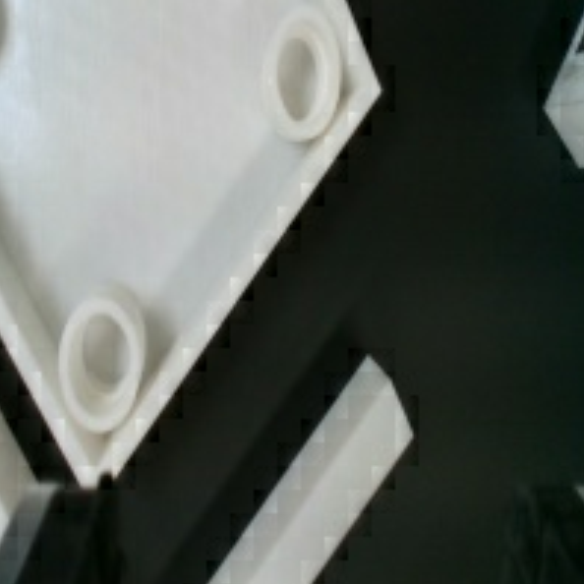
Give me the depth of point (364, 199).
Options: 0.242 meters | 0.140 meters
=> 0.242 meters
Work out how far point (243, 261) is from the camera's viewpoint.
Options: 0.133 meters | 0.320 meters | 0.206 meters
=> 0.206 meters
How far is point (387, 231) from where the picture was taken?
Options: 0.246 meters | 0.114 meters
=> 0.246 meters
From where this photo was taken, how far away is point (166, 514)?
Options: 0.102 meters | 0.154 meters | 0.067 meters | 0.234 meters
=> 0.234 meters
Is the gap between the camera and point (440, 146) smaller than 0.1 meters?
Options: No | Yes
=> No
